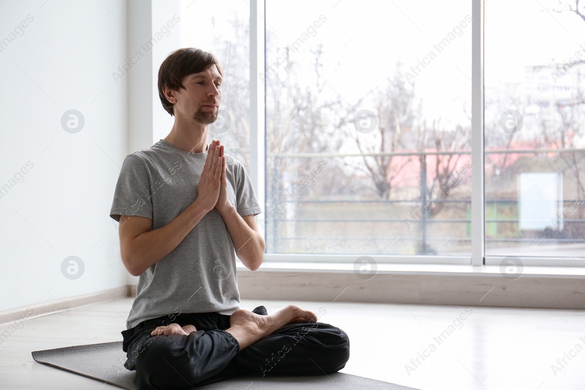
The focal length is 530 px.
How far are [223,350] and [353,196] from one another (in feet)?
7.06

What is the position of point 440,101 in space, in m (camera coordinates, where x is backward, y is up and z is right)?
(-3.47, 0.61, 0.96)

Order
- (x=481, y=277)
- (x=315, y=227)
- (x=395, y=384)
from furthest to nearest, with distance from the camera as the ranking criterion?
(x=315, y=227)
(x=481, y=277)
(x=395, y=384)

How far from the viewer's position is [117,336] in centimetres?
233

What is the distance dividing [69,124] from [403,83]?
208 centimetres

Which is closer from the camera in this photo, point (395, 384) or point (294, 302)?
point (395, 384)

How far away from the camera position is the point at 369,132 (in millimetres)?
3604

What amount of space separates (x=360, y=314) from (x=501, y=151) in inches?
57.2

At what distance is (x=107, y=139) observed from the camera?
3.25 metres

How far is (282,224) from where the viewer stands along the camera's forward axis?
3756 millimetres

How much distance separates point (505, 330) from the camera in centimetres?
237

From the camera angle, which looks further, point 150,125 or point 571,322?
point 150,125

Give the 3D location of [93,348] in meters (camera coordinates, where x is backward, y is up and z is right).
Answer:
(-2.10, -0.61, -0.79)

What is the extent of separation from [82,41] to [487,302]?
2728 mm

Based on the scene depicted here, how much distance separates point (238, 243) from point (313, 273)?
5.12 ft

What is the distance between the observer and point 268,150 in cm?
380

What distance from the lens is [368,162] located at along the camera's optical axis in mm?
3600

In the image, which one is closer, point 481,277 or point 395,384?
point 395,384

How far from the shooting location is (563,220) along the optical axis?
3.30 metres

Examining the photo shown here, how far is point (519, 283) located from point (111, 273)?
239 cm

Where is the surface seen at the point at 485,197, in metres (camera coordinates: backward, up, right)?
(-3.40, -0.02, 1.23)

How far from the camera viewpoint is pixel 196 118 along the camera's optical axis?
5.70 feet

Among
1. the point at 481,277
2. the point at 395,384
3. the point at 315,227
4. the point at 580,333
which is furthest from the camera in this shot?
the point at 315,227
